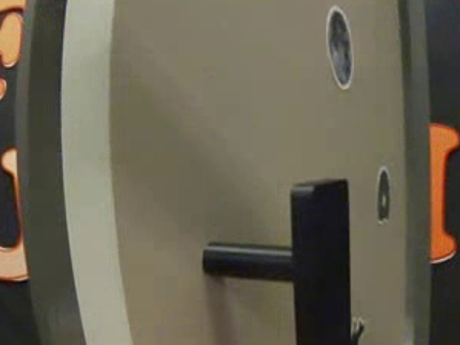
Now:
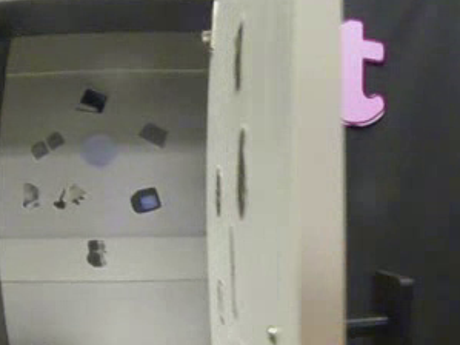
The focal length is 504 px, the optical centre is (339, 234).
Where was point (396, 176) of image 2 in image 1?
out of view
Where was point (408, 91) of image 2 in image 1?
out of view
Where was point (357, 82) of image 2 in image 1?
out of view
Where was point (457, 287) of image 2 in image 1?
out of view
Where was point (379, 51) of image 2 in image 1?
out of view
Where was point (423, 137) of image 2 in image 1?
out of view
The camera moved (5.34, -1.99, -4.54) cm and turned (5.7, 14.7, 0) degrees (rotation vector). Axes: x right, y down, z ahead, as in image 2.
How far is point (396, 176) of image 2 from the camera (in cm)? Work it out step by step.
In image 1: out of view, so can't triangulate
Depth ≈ 104.6 cm
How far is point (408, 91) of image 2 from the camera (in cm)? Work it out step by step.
In image 1: out of view, so can't triangulate
Depth ≈ 105.0 cm
